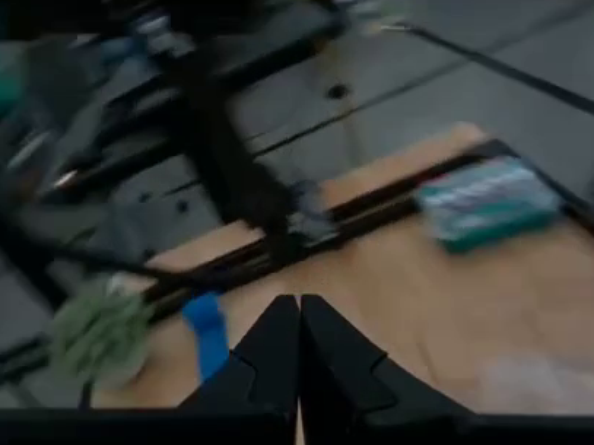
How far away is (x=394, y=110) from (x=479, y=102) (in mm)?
435

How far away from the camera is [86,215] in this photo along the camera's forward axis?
2753mm

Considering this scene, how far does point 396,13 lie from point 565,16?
1.23 metres

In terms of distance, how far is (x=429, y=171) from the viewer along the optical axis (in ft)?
2.68

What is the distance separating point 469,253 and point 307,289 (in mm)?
235

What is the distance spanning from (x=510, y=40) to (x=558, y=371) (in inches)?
108.47

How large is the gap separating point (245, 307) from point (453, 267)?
31.1 cm

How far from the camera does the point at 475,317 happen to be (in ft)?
1.96

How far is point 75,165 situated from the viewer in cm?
108.0

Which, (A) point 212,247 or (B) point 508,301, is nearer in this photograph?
(B) point 508,301

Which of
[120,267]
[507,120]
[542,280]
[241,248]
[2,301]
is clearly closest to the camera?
[542,280]

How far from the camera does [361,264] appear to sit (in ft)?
2.40

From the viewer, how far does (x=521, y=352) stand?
1.776 feet

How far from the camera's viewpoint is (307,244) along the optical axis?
77.7cm

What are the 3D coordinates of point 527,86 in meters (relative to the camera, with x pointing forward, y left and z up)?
(2.384, -1.092, 0.647)

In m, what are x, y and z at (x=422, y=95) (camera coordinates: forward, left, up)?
(2.692, -0.681, 0.696)

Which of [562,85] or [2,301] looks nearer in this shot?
[562,85]

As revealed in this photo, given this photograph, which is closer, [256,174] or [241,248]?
[256,174]

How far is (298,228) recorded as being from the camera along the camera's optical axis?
77.4 cm

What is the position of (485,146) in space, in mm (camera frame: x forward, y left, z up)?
(797, -300, 122)

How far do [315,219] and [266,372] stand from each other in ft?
2.37

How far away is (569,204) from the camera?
650mm

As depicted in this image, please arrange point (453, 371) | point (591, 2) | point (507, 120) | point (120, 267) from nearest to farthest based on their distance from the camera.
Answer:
1. point (453, 371)
2. point (120, 267)
3. point (507, 120)
4. point (591, 2)
